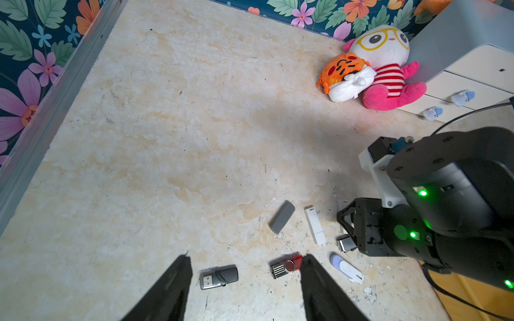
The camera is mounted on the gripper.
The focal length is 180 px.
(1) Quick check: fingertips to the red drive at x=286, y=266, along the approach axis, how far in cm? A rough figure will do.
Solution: 12
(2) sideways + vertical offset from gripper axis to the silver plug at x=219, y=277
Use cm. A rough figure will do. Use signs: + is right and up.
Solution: -4, -17
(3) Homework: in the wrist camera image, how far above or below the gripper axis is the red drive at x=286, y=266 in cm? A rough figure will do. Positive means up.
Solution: -17
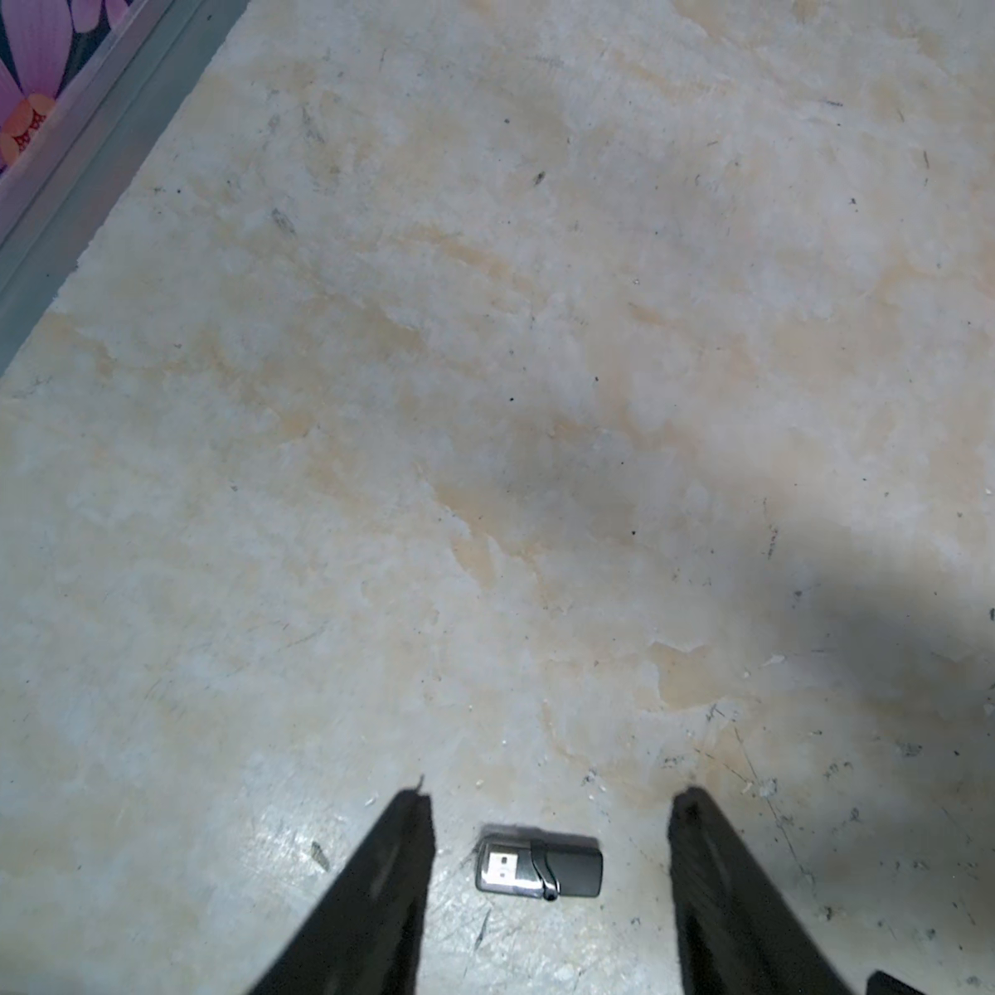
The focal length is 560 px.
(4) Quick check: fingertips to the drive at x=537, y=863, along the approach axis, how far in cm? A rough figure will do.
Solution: 8
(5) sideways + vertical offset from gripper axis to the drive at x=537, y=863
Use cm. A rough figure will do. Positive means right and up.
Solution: -1, -15
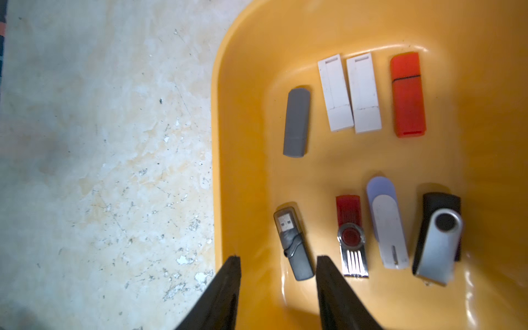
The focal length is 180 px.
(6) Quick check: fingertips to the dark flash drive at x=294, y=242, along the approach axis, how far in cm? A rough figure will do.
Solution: 4
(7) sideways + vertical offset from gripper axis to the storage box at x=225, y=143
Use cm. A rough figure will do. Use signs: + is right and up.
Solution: -3, 4
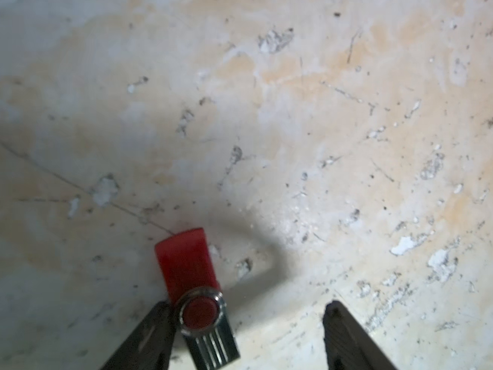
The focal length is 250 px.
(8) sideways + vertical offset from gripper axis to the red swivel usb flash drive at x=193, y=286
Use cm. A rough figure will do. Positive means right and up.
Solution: -2, 1
